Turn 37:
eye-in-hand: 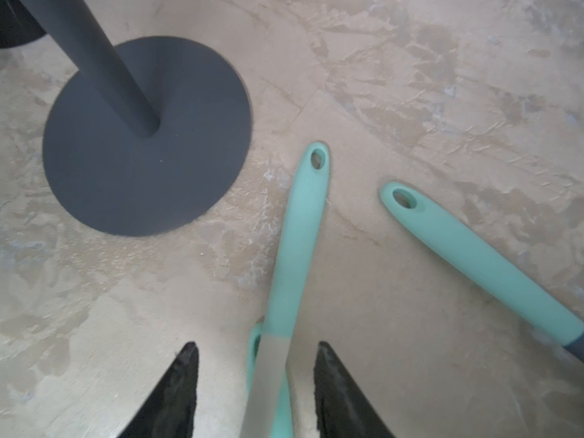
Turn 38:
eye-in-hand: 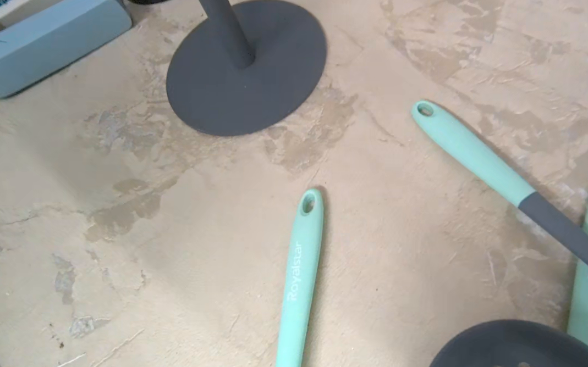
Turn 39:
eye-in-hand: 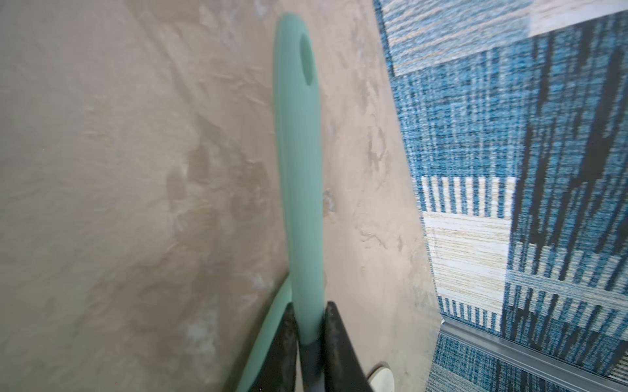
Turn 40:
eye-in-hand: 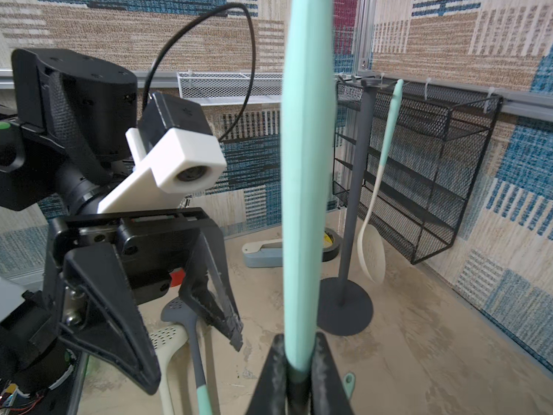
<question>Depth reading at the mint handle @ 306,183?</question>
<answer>0.055 m</answer>
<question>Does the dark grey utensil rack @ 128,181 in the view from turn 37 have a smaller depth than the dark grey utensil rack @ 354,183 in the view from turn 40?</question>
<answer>yes</answer>
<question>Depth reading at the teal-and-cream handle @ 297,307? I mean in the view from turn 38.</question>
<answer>0.223 m</answer>
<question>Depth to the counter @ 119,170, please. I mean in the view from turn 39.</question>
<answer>0.078 m</answer>
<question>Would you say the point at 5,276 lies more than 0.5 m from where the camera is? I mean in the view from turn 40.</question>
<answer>yes</answer>
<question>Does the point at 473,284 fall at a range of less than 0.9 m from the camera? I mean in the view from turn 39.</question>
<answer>yes</answer>
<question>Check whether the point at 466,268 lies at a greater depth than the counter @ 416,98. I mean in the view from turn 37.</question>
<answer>no</answer>
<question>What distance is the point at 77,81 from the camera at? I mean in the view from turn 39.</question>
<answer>0.069 m</answer>
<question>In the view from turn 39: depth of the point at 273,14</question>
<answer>0.120 m</answer>
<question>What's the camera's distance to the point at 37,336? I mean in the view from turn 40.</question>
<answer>0.377 m</answer>
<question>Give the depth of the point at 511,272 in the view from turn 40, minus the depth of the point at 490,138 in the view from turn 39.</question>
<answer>0.196 m</answer>
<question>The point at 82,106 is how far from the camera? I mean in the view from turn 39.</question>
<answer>0.070 m</answer>
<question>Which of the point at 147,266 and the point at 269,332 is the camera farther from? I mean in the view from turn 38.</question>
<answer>the point at 147,266</answer>
